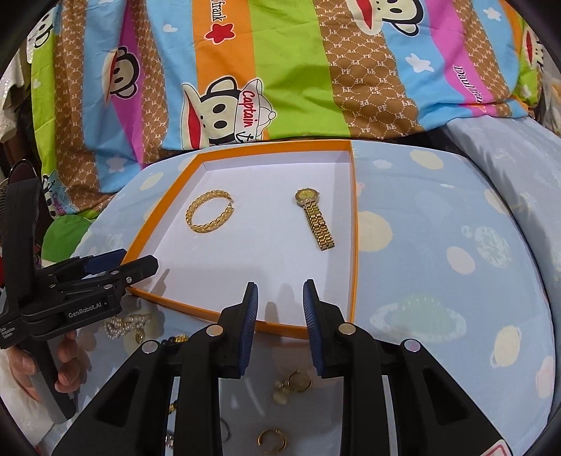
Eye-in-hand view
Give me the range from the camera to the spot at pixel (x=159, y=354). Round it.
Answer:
6 cm
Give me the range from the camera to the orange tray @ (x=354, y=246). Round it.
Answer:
16 cm
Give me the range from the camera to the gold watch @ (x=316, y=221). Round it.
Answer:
19 cm
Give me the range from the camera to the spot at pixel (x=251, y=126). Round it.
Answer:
40 cm
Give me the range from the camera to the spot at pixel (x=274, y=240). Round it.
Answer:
19 cm
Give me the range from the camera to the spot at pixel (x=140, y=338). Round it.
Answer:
14 cm
